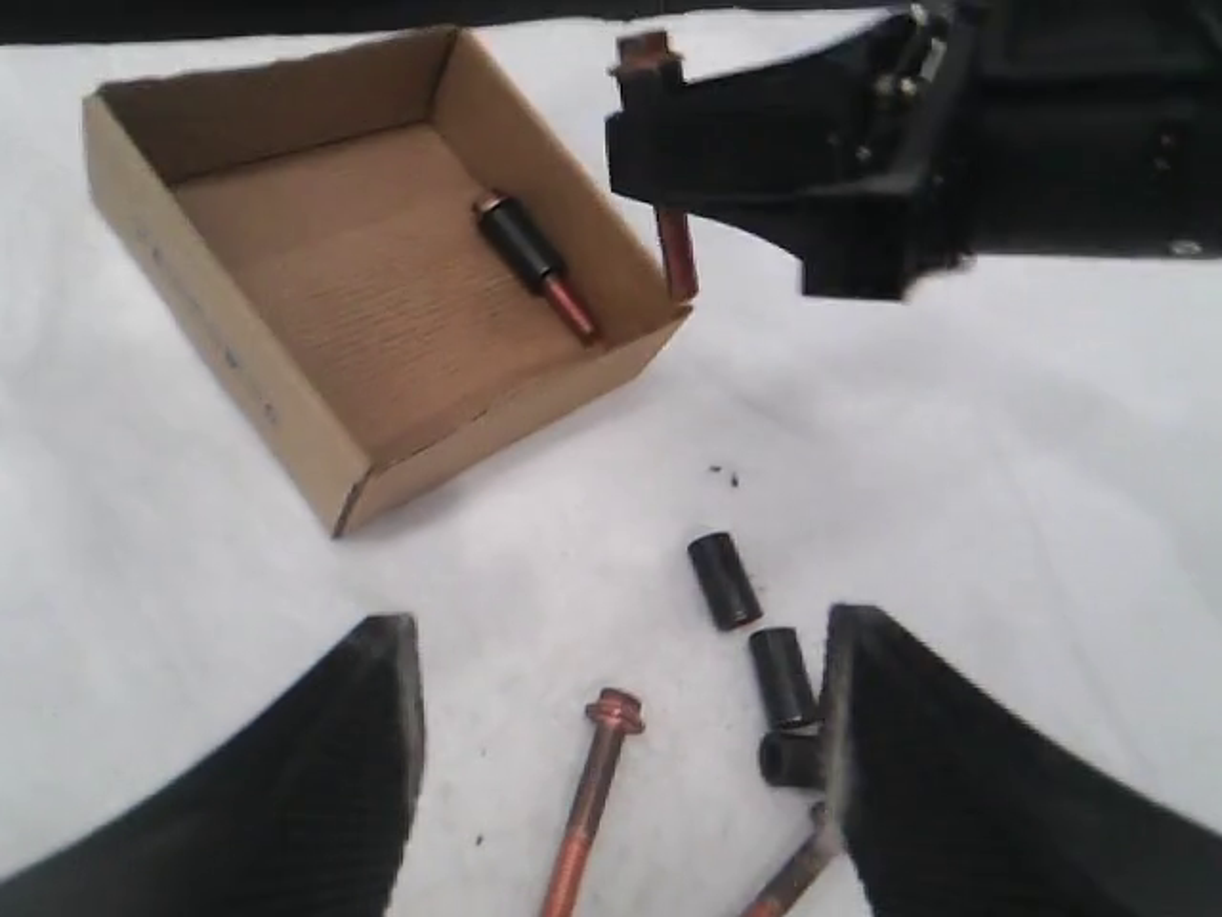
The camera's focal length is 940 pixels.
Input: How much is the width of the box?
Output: 15.6cm
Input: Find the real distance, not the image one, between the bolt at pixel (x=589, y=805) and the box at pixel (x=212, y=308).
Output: 19.0cm
